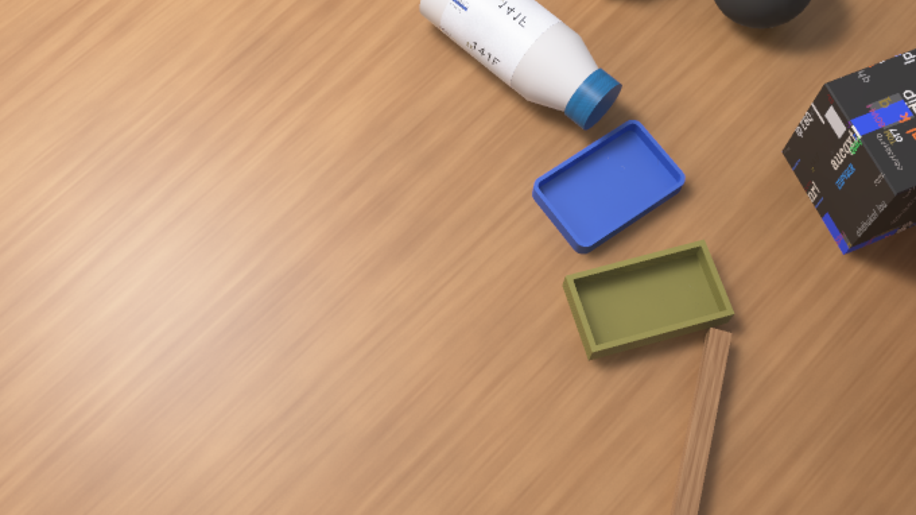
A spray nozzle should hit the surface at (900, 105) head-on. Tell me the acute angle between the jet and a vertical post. 0°.
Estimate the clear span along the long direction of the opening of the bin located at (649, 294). 6.7 cm.
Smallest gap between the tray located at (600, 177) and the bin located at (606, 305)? 1.3 cm.
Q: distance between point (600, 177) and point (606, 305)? 7.0 cm.
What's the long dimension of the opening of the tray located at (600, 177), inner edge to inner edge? 6.4 cm.
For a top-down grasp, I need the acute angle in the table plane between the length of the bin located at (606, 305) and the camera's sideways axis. 16°.
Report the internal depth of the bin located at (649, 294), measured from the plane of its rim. 1.1 cm.
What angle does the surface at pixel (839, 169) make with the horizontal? 90°.
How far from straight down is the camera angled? 22°.
